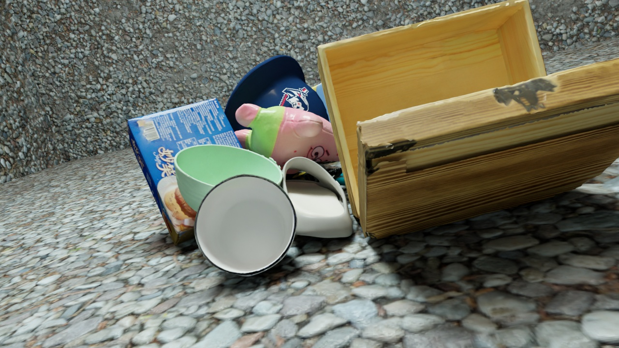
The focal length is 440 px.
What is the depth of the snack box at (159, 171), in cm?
72.6
